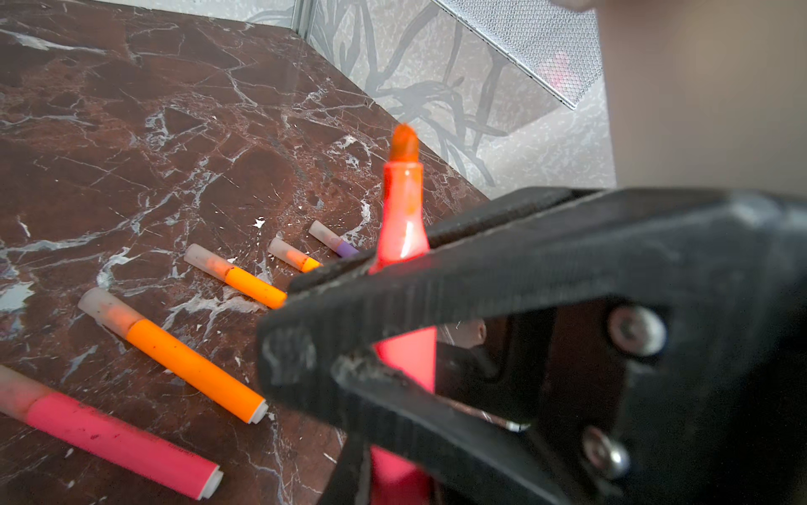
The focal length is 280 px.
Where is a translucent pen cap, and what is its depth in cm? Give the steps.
Location: (99, 304)
Edges: (84, 294), (131, 326)
Apparent size = sqrt((131 - 84)^2 + (326 - 294)^2) = 57 px
Physical size ≈ 3.5 cm
Distance from the camera = focal length * physical size / apparent size = 280 * 3.5 / 57 = 17.2 cm
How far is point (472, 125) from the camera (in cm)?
60.7
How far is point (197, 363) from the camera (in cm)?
18.6
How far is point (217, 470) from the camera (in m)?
0.165
